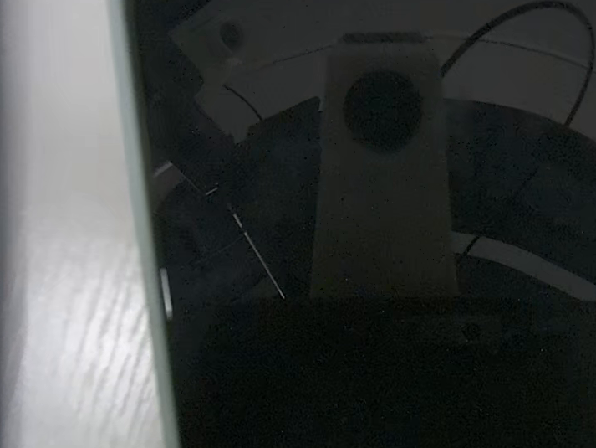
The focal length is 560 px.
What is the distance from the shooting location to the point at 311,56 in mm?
84

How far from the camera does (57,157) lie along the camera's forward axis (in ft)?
0.326

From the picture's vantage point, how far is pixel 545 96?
7.9 centimetres

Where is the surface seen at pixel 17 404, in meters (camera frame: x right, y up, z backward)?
(-0.048, -0.030, -0.108)

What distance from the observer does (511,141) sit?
0.081 m

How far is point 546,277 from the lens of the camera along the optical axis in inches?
3.26

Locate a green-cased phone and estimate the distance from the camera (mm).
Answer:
(372, 282), 88 mm

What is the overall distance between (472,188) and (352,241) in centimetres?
2.0

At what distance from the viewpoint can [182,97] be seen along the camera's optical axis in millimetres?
88

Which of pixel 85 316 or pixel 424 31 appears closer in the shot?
pixel 424 31

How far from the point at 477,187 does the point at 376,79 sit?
2.1cm

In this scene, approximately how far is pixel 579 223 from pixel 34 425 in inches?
3.92

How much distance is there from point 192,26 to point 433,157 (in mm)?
39

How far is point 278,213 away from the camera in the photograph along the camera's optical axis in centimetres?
8.9

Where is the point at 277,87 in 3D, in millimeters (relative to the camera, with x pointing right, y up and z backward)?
(-2, 19, -86)

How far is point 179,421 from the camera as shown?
9.8 centimetres
